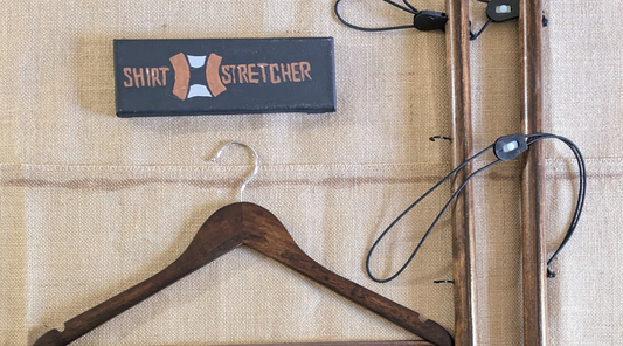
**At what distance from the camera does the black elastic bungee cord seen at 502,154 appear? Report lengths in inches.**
Estimated at 30.0 in.

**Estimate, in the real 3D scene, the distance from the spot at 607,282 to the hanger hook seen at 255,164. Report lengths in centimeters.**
Best guess: 40.4 cm.

